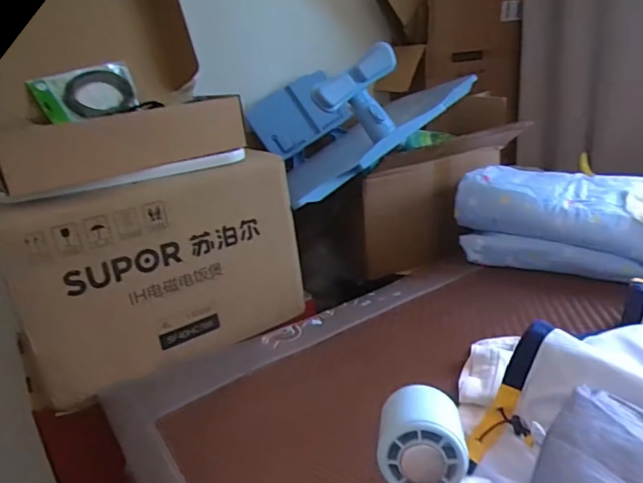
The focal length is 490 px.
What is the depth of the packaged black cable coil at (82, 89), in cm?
88.4
